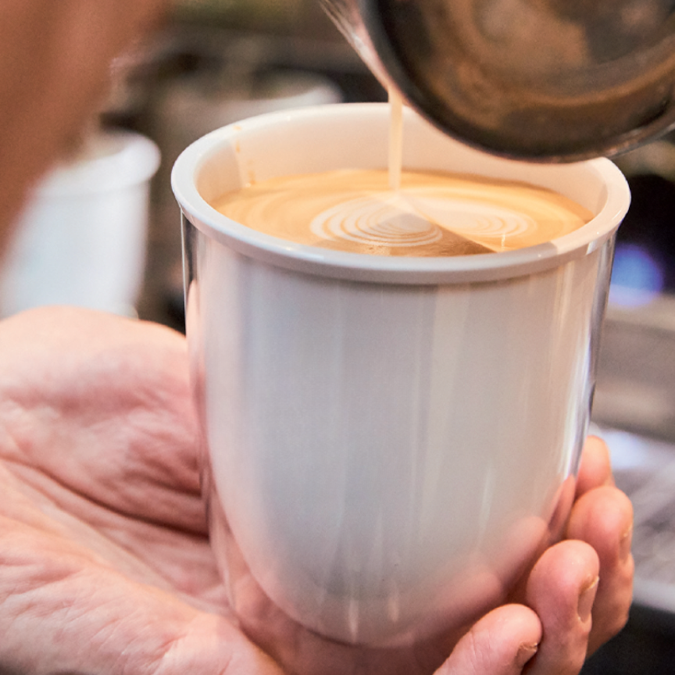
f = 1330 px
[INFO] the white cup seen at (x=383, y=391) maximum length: 10.8 centimetres
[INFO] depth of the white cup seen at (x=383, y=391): 24.1 centimetres
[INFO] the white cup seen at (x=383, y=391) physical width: 7.5 centimetres
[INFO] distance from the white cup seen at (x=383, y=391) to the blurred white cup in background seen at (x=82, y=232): 28.2 centimetres
